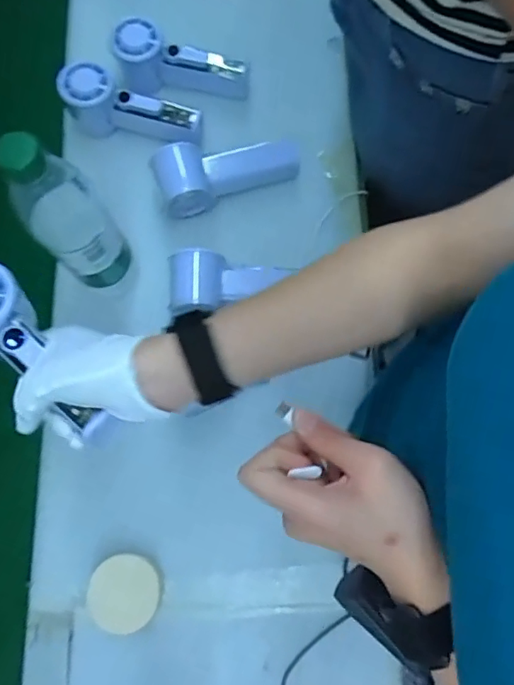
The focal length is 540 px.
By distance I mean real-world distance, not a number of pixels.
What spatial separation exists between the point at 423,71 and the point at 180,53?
292mm

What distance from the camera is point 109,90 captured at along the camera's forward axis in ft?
1.887

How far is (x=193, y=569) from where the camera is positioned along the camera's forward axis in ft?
1.623

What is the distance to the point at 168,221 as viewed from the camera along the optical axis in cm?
57.8

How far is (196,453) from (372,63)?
1.269ft

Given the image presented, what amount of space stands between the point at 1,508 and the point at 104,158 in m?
0.511

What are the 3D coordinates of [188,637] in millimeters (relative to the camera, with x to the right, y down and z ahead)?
(-62, 267, 487)

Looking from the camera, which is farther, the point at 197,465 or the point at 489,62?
the point at 197,465

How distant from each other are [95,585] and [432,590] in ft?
1.032

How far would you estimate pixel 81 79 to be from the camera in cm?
57.4

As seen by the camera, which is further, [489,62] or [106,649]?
[106,649]

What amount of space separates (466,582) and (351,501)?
88 millimetres

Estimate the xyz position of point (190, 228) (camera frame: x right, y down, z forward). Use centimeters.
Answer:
(-7.2, -12.4, 58.4)

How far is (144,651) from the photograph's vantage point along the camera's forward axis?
0.484 m

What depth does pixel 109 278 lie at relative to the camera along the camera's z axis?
1.711 feet

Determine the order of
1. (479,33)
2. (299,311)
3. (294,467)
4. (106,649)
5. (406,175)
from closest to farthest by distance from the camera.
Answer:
(294,467), (299,311), (479,33), (106,649), (406,175)

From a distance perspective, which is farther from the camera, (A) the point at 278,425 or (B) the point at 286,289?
(A) the point at 278,425

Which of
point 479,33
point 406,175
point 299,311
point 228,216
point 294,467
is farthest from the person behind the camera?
point 228,216

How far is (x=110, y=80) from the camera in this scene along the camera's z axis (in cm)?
57.6

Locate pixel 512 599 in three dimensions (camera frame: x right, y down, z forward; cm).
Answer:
(8.7, 8.7, 18.2)

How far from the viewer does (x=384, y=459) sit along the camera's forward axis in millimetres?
291

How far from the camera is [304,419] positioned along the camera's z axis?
1.020 ft

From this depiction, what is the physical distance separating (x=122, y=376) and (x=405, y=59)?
33.1cm
